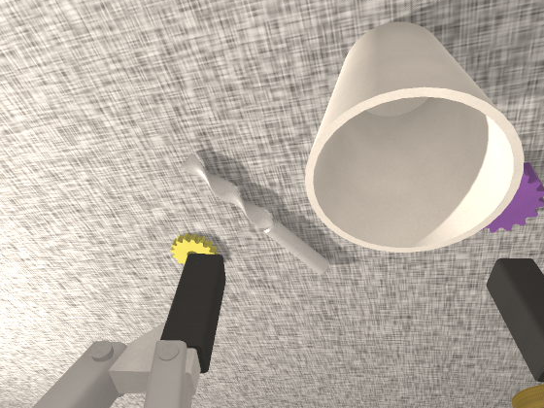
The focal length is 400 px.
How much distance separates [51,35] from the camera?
22.4 centimetres

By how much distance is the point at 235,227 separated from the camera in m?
0.305

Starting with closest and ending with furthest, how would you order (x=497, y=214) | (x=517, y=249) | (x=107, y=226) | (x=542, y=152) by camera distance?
(x=497, y=214), (x=542, y=152), (x=517, y=249), (x=107, y=226)

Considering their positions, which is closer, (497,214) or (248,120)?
(497,214)

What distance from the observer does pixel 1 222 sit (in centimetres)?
34.8

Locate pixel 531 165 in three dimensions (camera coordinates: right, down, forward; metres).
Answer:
(0.150, -0.022, 0.228)

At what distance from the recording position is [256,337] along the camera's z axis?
0.413 metres

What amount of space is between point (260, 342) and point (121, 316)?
15.1 centimetres

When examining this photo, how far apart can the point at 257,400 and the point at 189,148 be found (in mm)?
400

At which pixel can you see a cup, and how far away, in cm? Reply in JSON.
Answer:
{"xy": [410, 147], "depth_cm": 19.9}

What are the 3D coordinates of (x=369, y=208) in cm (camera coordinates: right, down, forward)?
(4.3, 0.2, 17.6)

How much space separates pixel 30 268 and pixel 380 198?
1.176 ft

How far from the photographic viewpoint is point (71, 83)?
242 mm

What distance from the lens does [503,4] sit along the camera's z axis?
0.179m

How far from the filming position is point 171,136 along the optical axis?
0.843 feet

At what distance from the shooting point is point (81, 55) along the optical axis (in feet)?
0.752

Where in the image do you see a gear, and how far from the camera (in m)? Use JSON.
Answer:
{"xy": [190, 246], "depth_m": 0.317}

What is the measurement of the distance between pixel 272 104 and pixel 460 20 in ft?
0.335

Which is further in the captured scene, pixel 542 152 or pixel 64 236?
pixel 64 236
